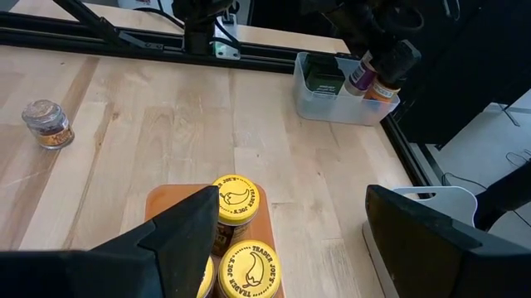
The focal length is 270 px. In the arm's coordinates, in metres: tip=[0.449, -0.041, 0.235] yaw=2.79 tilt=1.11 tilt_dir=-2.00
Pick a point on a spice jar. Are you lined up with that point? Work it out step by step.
Spice jar: at (45, 118)
Where the gripper would land if lowered straight down: (253, 288)
Offset right in the picture ≈ -0.258 m
Offset up in the picture ≈ 0.187 m
Picture right, in the arm's axes = (cos(yaw), sin(yaw)) = (cos(2.79), sin(2.79)) = (-0.939, 0.344)
Picture up, in the arm's axes = (-sin(yaw), cos(yaw)) = (-0.344, -0.939)
Move = offset right · picture right + offset up · picture up = -0.258 · (-0.939, 0.344) + 0.187 · (-0.344, -0.939) = (0.178, -0.264) m
New position = tip + move = (0.449, -0.041) + (0.178, -0.264) = (0.627, -0.305) m
Length of the move = √(0.178² + (-0.264)²) = 0.318 m
Lined up (within 0.02 m)? 0.318 ≥ 0.02, so no
